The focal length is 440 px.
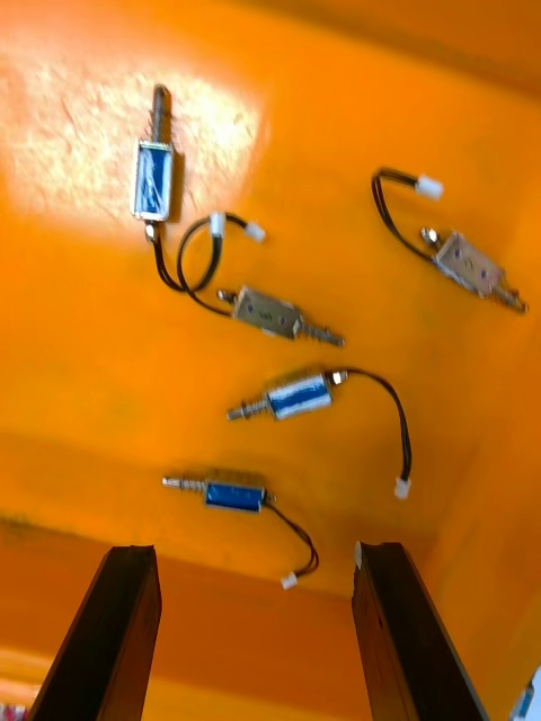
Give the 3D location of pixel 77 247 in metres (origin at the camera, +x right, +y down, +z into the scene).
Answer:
(-0.083, -0.047, 0.201)

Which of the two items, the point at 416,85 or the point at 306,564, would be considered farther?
the point at 306,564

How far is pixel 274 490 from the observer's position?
236 millimetres

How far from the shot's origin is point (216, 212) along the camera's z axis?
196mm

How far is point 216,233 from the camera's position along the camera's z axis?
191 mm

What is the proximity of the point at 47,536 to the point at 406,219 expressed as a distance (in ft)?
0.80

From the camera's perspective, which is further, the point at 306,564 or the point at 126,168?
the point at 306,564

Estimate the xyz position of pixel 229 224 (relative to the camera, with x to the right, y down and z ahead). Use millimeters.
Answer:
(-14, -56, 198)

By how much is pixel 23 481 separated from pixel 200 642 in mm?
122

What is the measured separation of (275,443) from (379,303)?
8.7 cm

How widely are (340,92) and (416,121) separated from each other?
3.4cm

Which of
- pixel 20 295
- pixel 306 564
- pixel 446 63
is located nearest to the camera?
pixel 446 63

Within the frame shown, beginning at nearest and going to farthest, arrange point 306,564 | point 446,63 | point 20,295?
point 446,63
point 20,295
point 306,564

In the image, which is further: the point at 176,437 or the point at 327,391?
the point at 176,437

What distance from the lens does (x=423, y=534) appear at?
0.796 ft

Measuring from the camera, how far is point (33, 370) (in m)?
0.22

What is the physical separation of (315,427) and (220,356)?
0.06 m

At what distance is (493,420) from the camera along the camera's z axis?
0.733ft

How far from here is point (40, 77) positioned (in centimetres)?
18.2

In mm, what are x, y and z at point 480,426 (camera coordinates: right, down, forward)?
(113, 39, 225)

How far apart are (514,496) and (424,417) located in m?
0.05

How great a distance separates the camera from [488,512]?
211mm

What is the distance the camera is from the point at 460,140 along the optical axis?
189 millimetres
